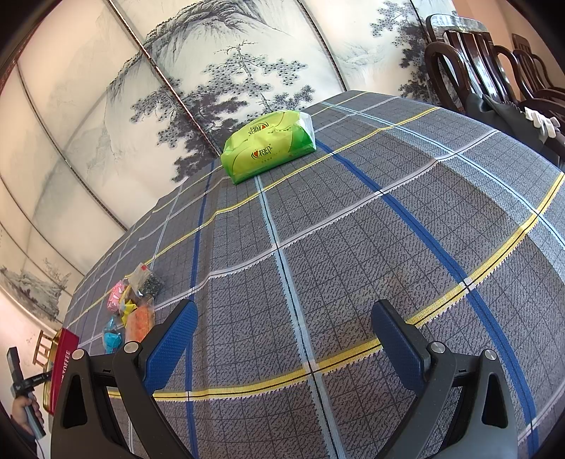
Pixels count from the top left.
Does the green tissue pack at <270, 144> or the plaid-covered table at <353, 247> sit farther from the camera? The green tissue pack
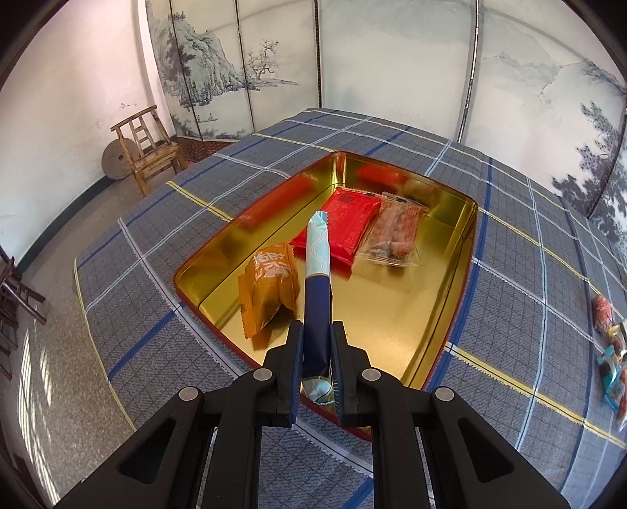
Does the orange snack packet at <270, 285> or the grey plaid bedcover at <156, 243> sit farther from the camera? The grey plaid bedcover
